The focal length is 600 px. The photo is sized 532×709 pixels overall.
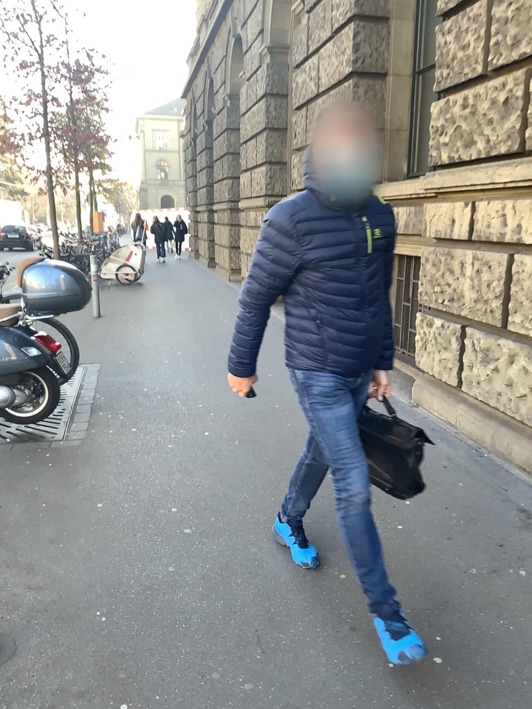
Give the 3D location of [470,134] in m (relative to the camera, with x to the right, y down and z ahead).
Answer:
(1.30, -1.40, 3.77)

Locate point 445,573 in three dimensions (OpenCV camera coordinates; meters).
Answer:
(0.74, 0.91, 2.49)

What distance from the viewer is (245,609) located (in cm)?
225

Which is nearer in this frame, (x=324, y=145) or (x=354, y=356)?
(x=324, y=145)

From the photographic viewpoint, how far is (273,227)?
6.56 feet

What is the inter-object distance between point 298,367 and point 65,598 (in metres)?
1.28

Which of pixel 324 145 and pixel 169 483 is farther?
pixel 169 483

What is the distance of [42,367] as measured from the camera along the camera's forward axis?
412 centimetres

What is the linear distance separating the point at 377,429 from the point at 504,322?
161 cm

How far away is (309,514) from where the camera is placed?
2979mm

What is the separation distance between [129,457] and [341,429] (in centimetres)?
193

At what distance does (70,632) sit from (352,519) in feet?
3.52

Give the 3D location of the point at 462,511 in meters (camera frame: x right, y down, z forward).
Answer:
(0.98, 0.79, 3.00)

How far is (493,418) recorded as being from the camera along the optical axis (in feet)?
12.4

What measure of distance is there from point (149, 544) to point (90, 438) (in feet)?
4.83

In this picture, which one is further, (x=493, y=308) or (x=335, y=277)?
(x=493, y=308)

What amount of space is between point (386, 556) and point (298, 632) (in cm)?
65

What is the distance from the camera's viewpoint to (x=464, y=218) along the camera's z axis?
391 cm

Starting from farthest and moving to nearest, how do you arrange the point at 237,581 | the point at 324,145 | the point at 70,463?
the point at 70,463, the point at 237,581, the point at 324,145

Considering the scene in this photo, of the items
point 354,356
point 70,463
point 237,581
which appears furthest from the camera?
point 70,463

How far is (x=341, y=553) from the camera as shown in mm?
2608

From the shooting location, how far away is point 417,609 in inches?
89.1

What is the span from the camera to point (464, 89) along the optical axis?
3.81 metres
